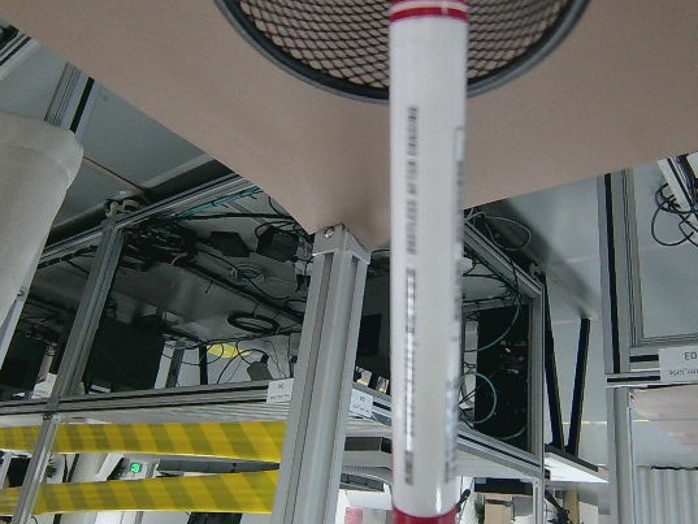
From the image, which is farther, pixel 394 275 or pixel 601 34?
pixel 601 34

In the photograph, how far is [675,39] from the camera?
0.27 meters

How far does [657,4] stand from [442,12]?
0.19 metres

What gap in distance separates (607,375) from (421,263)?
34.11 inches

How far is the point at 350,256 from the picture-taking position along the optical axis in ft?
1.60

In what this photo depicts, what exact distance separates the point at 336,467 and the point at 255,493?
3.180 ft

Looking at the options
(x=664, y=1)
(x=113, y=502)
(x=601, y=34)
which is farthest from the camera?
(x=113, y=502)

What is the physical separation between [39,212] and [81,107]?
0.23 meters

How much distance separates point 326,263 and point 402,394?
1.202 feet

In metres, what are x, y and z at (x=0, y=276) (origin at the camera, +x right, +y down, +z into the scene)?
(-0.438, 0.018, 0.778)

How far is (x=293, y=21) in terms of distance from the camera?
168mm

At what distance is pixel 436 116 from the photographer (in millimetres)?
116

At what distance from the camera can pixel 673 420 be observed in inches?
39.62

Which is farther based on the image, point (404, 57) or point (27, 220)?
point (27, 220)

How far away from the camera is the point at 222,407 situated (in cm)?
141.0

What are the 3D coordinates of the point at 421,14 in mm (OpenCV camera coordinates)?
(14, -46, 114)

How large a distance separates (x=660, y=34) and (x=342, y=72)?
17.3 cm

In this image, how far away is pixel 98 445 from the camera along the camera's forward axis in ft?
5.80

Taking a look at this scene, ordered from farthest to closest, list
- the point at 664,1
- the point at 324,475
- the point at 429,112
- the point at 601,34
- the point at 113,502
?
the point at 113,502 > the point at 324,475 > the point at 601,34 > the point at 664,1 > the point at 429,112

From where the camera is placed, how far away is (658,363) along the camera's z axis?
837mm

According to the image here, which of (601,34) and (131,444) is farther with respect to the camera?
(131,444)

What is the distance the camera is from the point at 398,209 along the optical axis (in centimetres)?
12.1

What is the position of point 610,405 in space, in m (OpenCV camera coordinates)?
(0.392, 0.215, 0.885)
